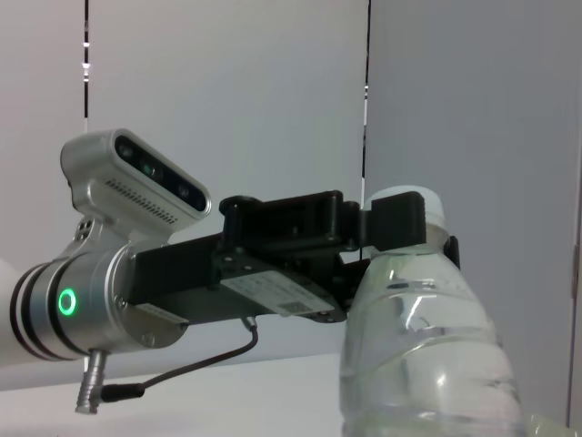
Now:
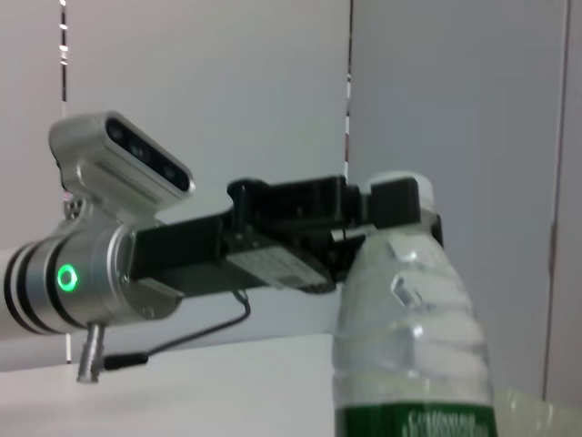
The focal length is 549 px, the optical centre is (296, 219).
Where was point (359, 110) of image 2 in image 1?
[377, 126]
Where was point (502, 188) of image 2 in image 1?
[523, 207]
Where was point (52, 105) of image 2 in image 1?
[74, 122]
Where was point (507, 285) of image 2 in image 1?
[528, 306]
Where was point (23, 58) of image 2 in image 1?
[45, 75]
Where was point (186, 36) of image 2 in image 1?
[206, 53]
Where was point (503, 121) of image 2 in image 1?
[524, 140]
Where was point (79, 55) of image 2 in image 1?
[101, 71]
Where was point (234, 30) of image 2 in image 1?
[252, 47]
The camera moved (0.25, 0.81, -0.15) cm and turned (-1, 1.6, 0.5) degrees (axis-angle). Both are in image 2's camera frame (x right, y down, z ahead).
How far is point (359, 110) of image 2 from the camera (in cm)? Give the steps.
In image 1: (377, 126)
Lens distortion: small
Without the rotation = (377, 126) rotated by (1, -1.6, -0.5) degrees = (361, 116)
Disparity in y = 116 − 110 = 6 px, too small to triangulate
Depth ≈ 84.6 cm
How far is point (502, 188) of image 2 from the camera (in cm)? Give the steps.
In image 1: (523, 207)
Lens distortion: small
Without the rotation = (523, 207) rotated by (1, -1.6, -0.5) degrees = (505, 196)
Disparity in y = 196 − 188 = 8 px, too small to triangulate
Depth ≈ 57.1 cm
